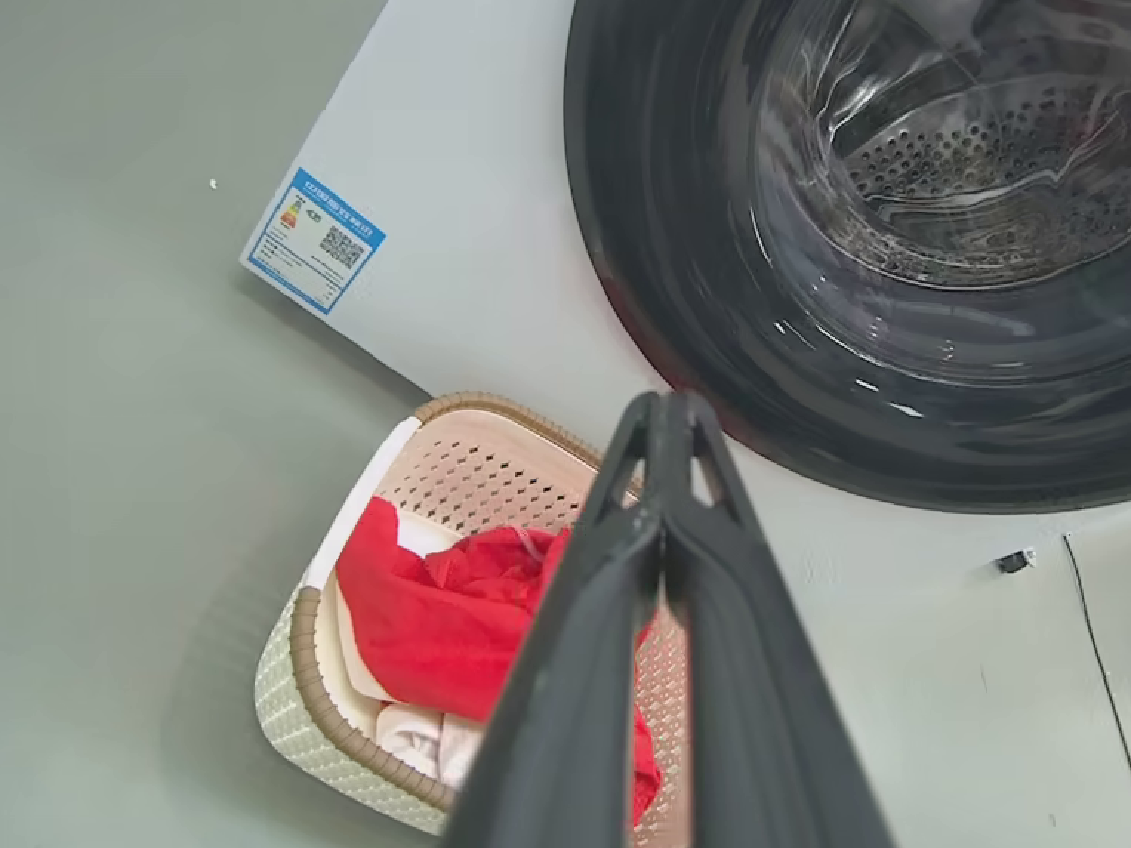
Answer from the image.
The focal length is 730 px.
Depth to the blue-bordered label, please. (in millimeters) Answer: 490 mm.
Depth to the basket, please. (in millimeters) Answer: 469 mm.
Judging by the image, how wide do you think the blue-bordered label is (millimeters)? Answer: 68 mm.
